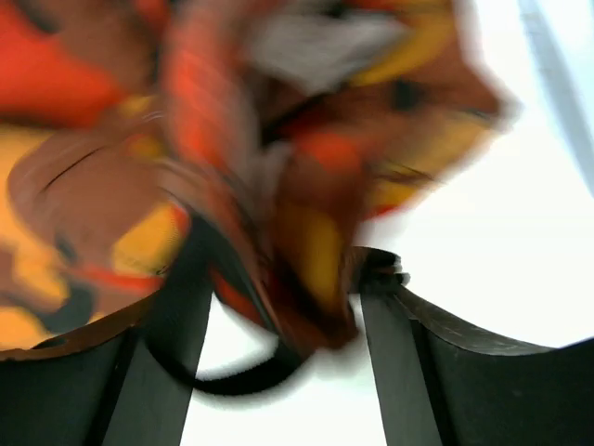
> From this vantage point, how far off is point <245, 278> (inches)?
4.8 in
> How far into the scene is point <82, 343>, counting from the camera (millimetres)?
73 mm
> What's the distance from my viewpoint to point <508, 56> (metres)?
0.167 m
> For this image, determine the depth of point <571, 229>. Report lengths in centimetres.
18.2 cm
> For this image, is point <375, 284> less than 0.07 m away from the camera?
no
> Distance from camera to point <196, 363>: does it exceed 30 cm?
no
